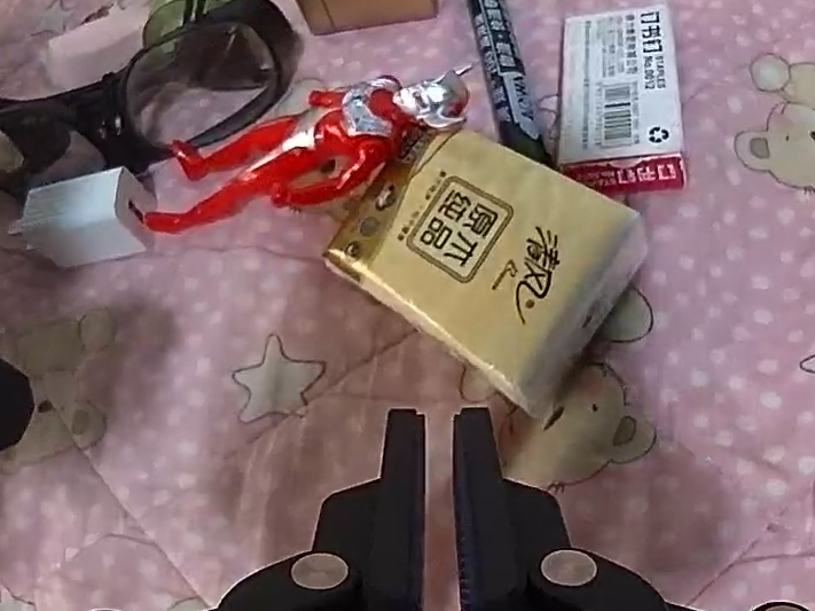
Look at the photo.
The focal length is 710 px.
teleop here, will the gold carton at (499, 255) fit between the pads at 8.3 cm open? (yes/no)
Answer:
yes
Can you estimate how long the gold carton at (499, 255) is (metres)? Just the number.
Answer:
0.074
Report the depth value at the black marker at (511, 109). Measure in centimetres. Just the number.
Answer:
22.8
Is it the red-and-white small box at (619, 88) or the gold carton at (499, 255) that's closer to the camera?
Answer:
gold carton
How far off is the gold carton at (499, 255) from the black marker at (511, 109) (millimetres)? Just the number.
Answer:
70
